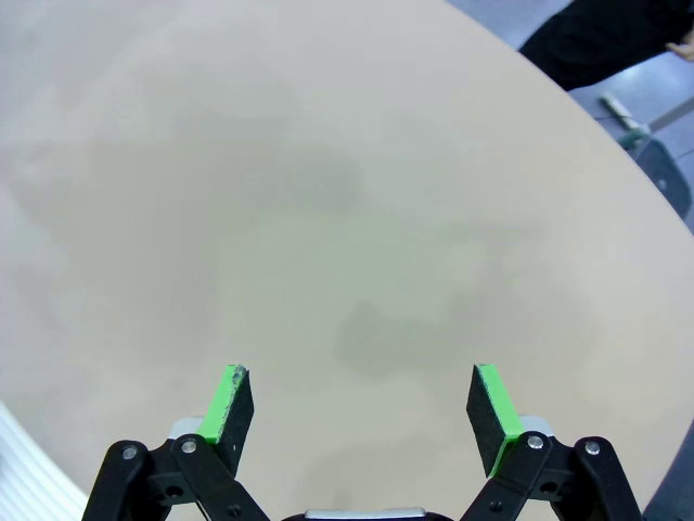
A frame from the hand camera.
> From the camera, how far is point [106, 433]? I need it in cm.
26.0
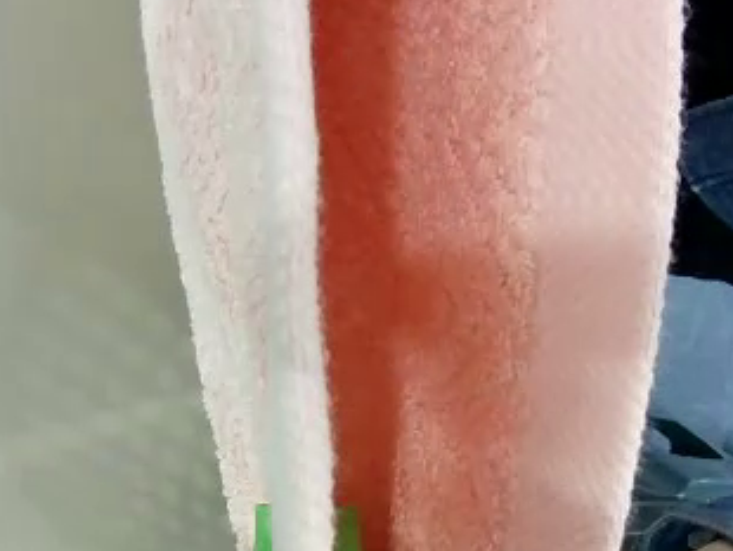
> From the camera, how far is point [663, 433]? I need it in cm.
154.4
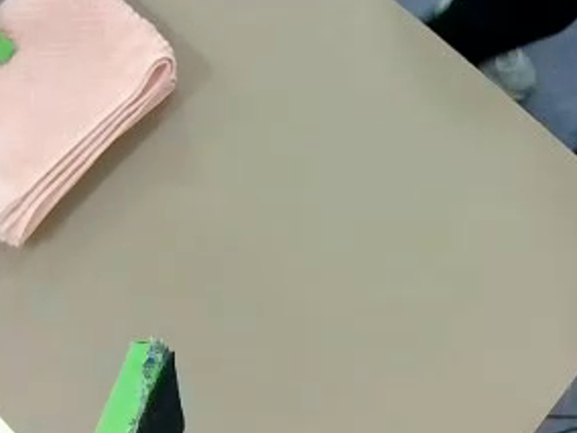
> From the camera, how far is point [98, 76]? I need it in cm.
68.7
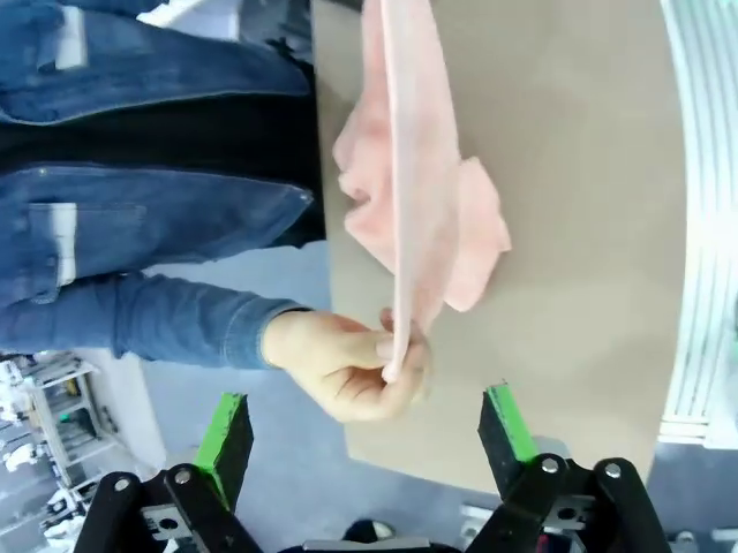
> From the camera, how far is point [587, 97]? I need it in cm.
48.7
